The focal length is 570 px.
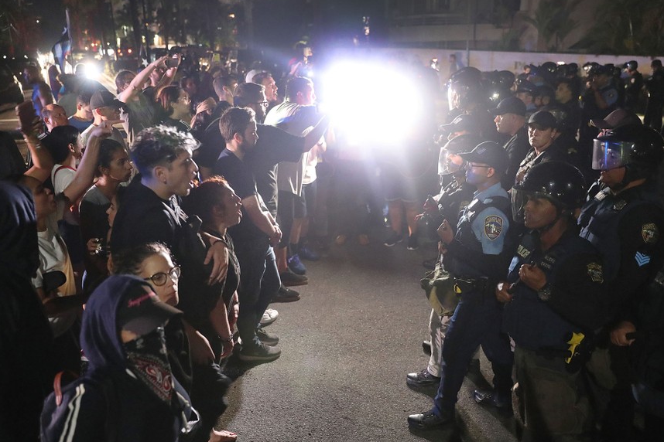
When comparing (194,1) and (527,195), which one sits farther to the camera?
(194,1)

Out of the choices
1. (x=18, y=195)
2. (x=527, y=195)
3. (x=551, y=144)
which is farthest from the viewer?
(x=551, y=144)

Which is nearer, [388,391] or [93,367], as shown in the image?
[93,367]

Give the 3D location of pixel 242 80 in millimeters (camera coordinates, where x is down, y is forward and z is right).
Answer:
(-4197, 17031, -2671)

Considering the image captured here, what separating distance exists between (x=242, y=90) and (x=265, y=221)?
2202 millimetres

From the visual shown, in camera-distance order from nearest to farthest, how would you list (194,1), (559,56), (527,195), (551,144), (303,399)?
1. (527,195)
2. (303,399)
3. (551,144)
4. (559,56)
5. (194,1)

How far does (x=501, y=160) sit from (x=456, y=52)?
2779 cm

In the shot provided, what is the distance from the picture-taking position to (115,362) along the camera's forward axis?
206 cm

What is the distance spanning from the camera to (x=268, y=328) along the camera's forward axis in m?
5.77

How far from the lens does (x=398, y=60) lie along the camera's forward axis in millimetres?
12125

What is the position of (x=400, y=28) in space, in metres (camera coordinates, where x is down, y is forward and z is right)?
(-16.14, 47.76, 5.73)

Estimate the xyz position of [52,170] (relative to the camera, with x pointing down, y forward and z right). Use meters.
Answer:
(-0.45, 5.00, -2.46)

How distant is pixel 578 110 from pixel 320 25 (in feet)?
72.4

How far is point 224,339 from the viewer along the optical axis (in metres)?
3.87

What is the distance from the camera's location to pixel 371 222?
900 cm

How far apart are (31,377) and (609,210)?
3.51m

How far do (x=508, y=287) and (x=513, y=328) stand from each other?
25cm

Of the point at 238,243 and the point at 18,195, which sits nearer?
the point at 18,195

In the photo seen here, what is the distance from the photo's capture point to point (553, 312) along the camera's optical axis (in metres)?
3.26

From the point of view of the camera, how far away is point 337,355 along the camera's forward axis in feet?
16.9

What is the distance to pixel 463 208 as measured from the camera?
430 cm

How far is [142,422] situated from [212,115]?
214 inches

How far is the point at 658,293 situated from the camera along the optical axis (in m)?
3.27
